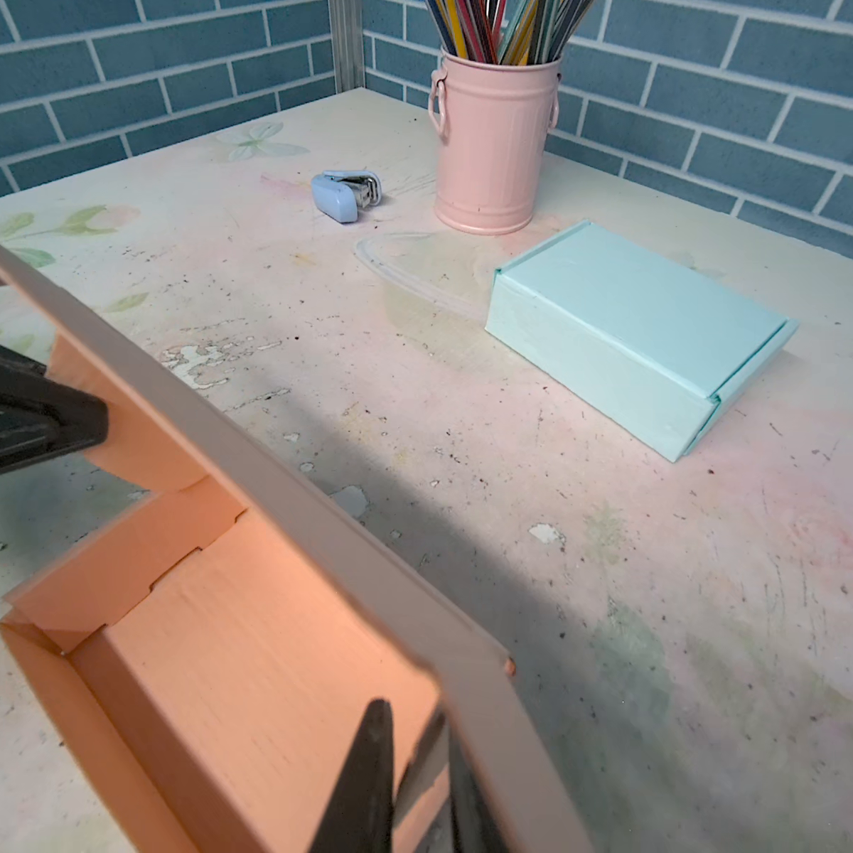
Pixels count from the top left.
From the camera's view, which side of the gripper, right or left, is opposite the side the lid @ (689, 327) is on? left
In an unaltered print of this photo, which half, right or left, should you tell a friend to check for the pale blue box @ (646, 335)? right
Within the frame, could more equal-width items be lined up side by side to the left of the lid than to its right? yes
